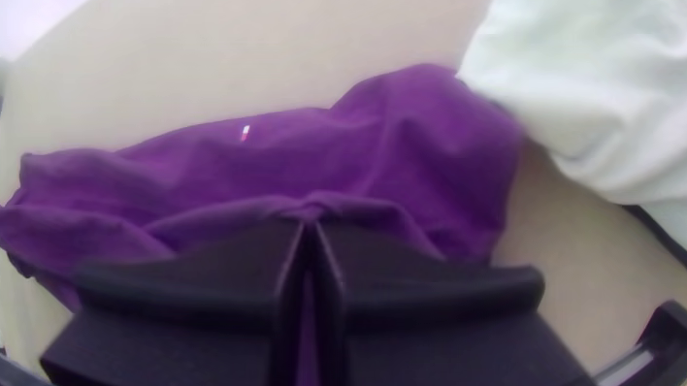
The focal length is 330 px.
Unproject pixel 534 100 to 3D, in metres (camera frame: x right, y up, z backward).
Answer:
(0.090, 0.038, -0.132)

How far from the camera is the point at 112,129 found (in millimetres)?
269

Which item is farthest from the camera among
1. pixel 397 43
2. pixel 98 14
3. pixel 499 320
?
pixel 98 14

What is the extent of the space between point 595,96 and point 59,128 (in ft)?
1.69

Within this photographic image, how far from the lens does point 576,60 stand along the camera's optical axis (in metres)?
0.12

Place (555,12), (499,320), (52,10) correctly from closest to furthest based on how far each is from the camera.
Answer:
(499,320) < (555,12) < (52,10)

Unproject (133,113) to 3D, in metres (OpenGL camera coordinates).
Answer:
(-0.196, 0.067, -0.260)

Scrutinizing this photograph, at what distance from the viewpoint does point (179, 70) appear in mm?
246

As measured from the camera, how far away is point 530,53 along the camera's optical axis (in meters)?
0.13

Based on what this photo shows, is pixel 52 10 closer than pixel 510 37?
No

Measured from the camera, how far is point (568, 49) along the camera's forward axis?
0.12 m

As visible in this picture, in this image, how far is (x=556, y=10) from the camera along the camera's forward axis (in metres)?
0.12

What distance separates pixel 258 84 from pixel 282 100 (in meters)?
0.03

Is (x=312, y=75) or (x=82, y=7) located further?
(x=82, y=7)

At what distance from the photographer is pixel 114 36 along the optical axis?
28.5 centimetres

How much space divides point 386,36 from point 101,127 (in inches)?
11.53

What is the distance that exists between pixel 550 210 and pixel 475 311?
15.6cm

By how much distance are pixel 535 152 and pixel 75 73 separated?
0.49m

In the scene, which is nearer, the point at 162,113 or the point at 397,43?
the point at 397,43

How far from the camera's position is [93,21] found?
30.7 centimetres

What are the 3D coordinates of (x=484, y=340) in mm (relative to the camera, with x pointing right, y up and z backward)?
(21, -23, -44)

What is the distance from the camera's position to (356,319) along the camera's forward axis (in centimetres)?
4.4

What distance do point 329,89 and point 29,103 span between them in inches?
21.14
